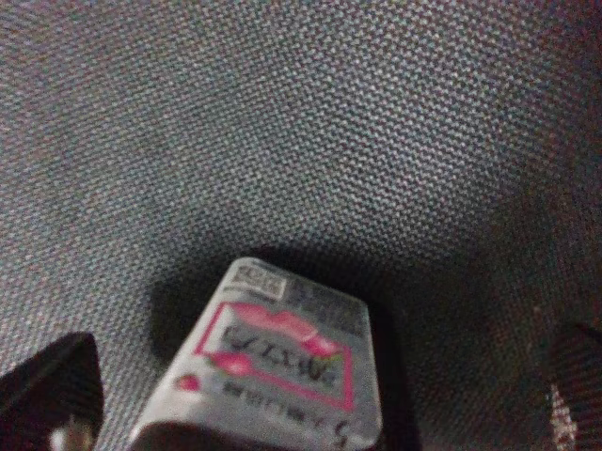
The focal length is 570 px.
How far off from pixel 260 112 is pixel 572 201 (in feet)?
0.242

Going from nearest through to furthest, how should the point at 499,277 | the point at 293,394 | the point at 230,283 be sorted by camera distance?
the point at 293,394 → the point at 230,283 → the point at 499,277

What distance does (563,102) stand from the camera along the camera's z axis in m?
0.126

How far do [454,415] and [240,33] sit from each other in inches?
4.16

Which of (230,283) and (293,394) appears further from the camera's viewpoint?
(230,283)

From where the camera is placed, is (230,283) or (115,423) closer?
(230,283)

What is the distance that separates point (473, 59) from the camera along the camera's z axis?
12.6 cm

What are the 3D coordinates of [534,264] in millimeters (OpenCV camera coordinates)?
(55, 10, 134)

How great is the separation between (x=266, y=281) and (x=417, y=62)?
0.058 meters

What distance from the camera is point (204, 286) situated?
142 millimetres

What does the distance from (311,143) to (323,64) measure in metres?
0.018

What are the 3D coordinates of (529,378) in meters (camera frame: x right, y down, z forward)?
(0.056, 0.038, 0.140)

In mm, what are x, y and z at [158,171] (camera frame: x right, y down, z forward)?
(-34, -12, 137)

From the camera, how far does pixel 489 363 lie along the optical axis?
0.140 metres

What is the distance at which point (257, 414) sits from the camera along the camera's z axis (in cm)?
7.8

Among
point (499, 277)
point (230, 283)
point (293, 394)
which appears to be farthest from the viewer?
point (499, 277)

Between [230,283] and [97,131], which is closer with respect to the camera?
[230,283]

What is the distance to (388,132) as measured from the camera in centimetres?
13.0

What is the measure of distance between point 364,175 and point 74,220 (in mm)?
71

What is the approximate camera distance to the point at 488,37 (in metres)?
0.124

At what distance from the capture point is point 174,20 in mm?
130

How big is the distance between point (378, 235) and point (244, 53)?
52 mm

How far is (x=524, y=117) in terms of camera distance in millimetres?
127
